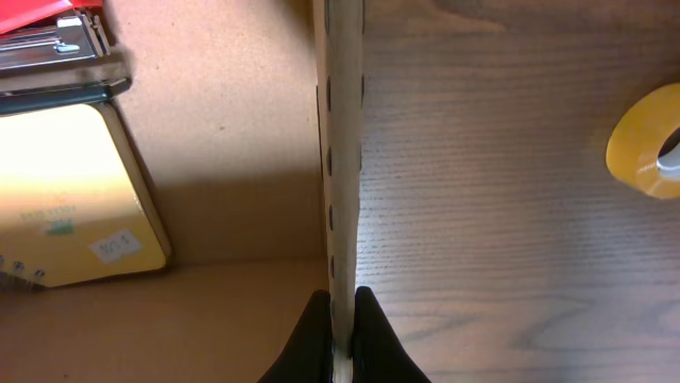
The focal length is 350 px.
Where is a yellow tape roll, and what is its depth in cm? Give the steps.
Position in the image: (650, 121)
Endpoints: (642, 99), (642, 190)
Apparent size = 190 - 99 = 91 px
Physical size: about 4.6 cm
Depth = focal length * physical size / apparent size = 350 * 4.6 / 91 = 17.7 cm
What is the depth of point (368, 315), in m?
0.075
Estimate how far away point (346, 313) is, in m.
0.075
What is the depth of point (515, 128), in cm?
17.2
